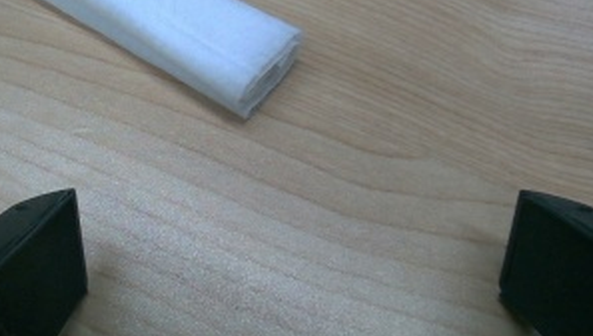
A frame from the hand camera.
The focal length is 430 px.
Do you think point (470, 331) or point (488, 151) is closer to the camera? point (470, 331)
the depth at point (20, 1) (inches)? Digits only. 5.1
How far does point (492, 109) sit from point (20, 1) (inches)? Digits only. 5.7
